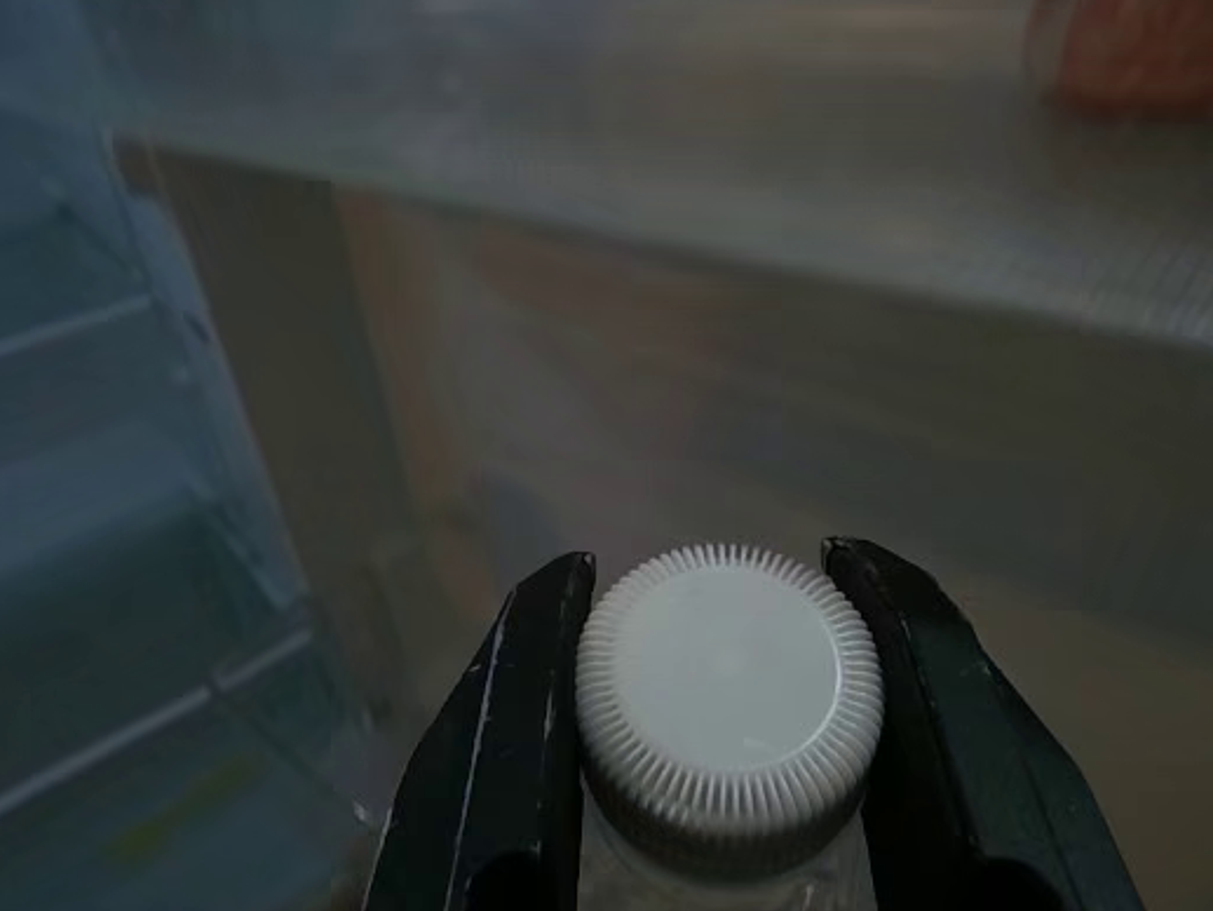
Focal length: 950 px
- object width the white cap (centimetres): 2.5
